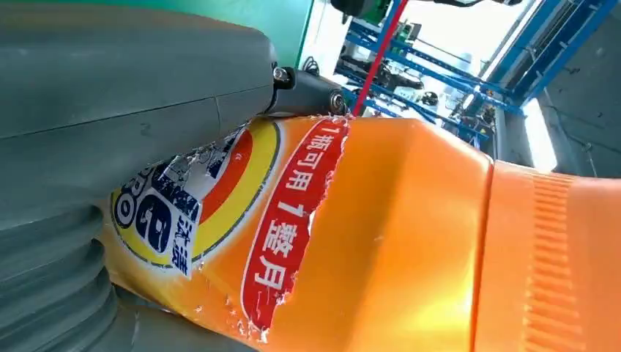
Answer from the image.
1. How far back from the lens is the spot at pixel 277,38, in inches? Roughly is fine. Format: JSON
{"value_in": 28}
